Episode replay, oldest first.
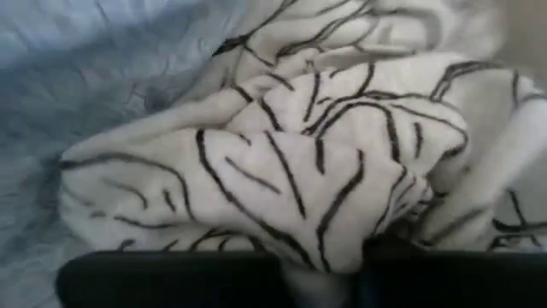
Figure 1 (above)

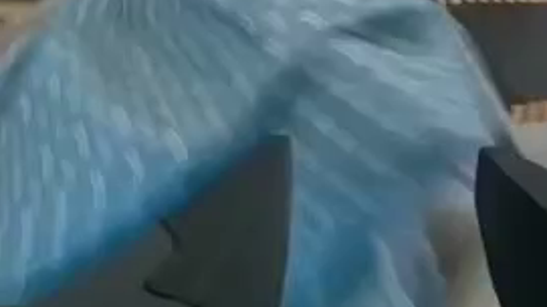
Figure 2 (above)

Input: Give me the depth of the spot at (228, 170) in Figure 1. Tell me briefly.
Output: 7.2 centimetres or so.
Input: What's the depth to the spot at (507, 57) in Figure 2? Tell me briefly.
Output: Maybe 211.9 centimetres.
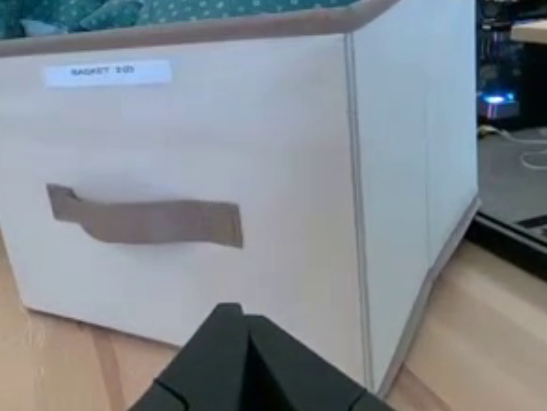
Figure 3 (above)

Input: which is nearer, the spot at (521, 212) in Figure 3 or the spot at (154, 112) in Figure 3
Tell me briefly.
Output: Going with the spot at (154, 112) in Figure 3.
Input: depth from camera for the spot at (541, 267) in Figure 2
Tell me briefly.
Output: 8.2 centimetres from the camera.
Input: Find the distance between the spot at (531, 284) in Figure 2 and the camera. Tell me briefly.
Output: The camera is 8.5 centimetres from the spot at (531, 284) in Figure 2.
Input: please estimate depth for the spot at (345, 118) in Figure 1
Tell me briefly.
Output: I'd say 8.1 centimetres.
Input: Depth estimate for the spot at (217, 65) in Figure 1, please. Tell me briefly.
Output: It's 11.7 centimetres away.
